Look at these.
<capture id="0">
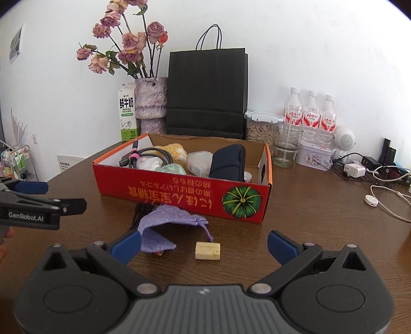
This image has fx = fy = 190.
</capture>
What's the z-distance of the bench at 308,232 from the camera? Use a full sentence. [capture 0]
The z-distance from the camera to the bench at 308,232 is 10.6 in.

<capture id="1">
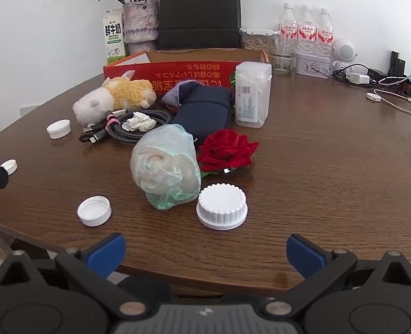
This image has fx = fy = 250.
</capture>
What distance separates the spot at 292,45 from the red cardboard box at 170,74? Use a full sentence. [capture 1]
The estimated distance from the red cardboard box at 170,74 to the spot at 292,45 is 17.1 in.

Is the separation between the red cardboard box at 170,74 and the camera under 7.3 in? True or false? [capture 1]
false

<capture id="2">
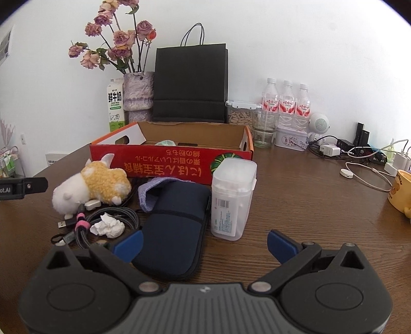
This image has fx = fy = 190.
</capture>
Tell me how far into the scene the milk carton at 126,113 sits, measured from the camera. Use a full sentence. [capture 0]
Along the camera's viewing axis, the milk carton at 126,113 is 27.0 in out.

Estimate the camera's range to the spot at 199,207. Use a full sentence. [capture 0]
In camera coordinates, the spot at 199,207 has a depth of 12.1 in.

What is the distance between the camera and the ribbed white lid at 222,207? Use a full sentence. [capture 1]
Along the camera's viewing axis, the ribbed white lid at 222,207 is 7.3 in out.

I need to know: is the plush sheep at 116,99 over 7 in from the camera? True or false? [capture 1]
true

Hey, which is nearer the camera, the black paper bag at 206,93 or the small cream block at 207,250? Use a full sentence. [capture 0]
In the depth comparison of the black paper bag at 206,93 and the small cream block at 207,250, the closer one is the small cream block.

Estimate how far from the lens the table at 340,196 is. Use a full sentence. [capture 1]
The z-distance from the camera to the table at 340,196 is 8.4 in.

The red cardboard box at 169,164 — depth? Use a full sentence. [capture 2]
The red cardboard box at 169,164 sits 13.1 in from the camera.

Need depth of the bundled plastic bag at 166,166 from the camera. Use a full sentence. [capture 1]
The depth of the bundled plastic bag at 166,166 is 7.5 in.

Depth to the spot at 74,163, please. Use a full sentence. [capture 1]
The spot at 74,163 is at a depth of 10.9 in.

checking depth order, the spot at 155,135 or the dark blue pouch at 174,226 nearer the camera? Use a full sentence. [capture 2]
Between the spot at 155,135 and the dark blue pouch at 174,226, the one closer to the camera is the dark blue pouch at 174,226.

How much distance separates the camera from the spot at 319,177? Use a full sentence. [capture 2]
From where the picture was taken, the spot at 319,177 is about 15.6 in away.

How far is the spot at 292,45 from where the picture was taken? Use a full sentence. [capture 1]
Looking through the camera, the spot at 292,45 is about 25.7 in away.

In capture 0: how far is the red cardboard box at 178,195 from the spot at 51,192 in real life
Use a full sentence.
Measured in 3D, the distance from the spot at 51,192 to the red cardboard box at 178,195 is 13.4 in.

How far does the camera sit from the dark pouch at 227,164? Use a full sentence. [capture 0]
The dark pouch at 227,164 is at a depth of 13.3 in.

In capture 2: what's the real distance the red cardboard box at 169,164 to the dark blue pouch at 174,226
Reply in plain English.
Straight-line distance, the red cardboard box at 169,164 to the dark blue pouch at 174,226: 6.3 in.

